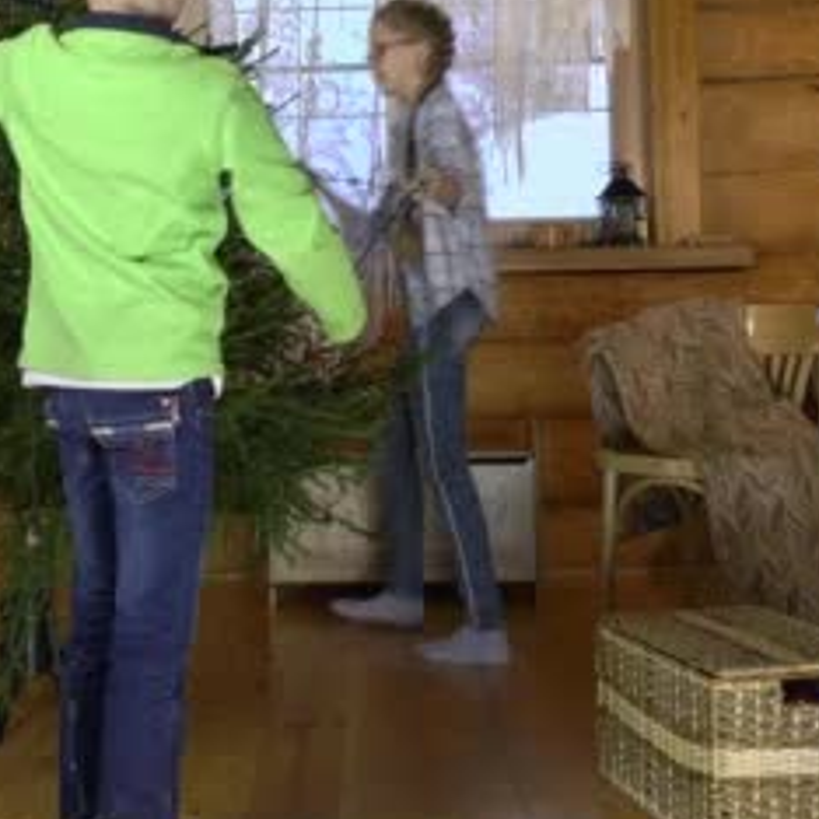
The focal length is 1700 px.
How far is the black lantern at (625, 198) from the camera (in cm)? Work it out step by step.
Opposite edges: (620, 162), (621, 245)
Physical size ≈ 24.0 cm
Size in pixels = √((621 - 620)² + (245 - 162)²) = 83 px
Depth = focal length · physical size / size in pixels = 1700 · 24.0 / 83 = 491.6 cm
